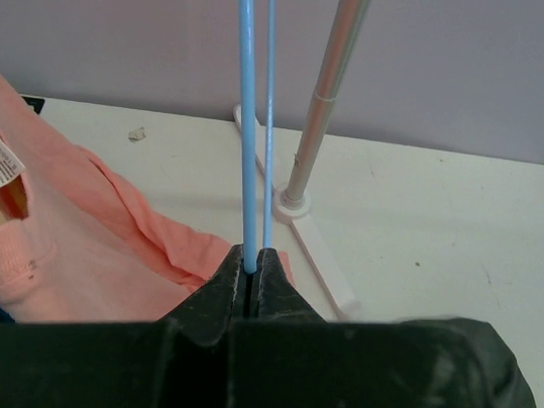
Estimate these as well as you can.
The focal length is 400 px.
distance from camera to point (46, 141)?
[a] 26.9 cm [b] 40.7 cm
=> [b]
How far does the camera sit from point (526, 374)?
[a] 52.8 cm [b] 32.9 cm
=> [a]
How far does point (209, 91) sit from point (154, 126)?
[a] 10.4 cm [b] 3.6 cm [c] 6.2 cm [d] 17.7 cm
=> [a]
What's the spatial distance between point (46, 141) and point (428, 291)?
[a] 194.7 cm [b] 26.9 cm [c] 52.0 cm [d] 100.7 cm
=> [c]
